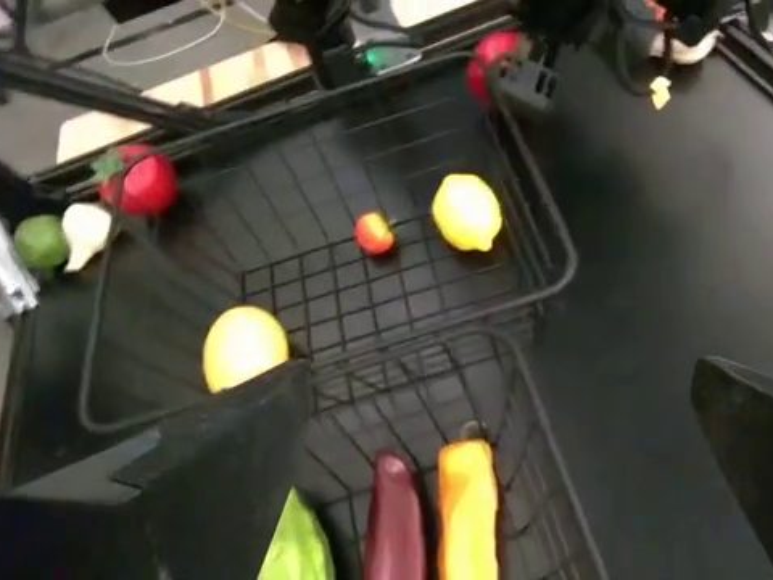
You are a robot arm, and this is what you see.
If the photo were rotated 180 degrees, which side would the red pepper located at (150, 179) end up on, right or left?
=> right
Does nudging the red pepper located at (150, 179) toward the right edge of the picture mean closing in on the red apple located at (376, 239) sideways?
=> yes
